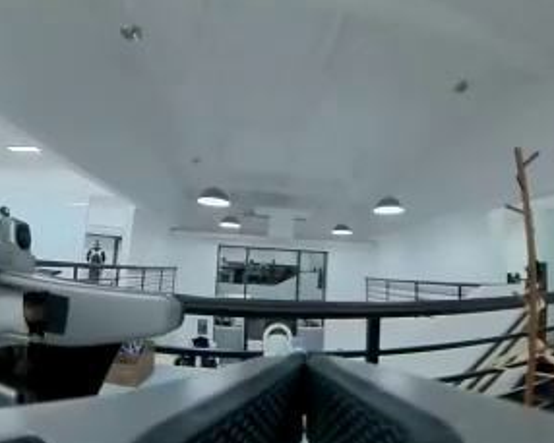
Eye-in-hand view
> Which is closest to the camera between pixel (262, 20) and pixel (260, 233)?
Pixel (262, 20) is closer to the camera.
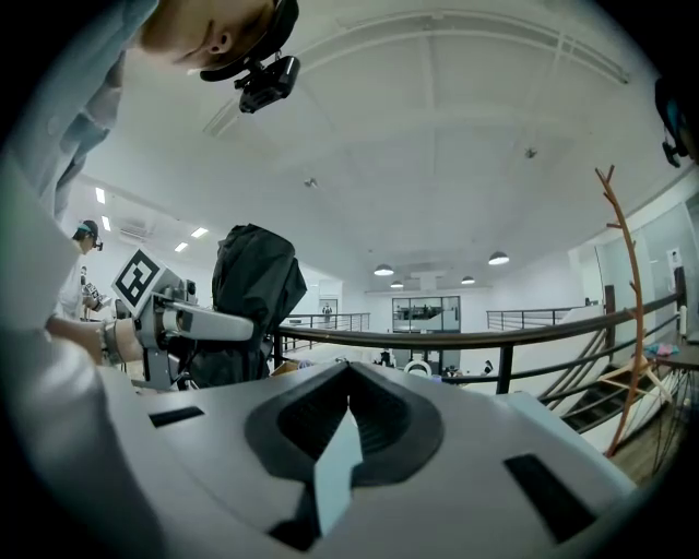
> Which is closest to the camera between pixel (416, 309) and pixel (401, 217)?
Pixel (401, 217) is closer to the camera.
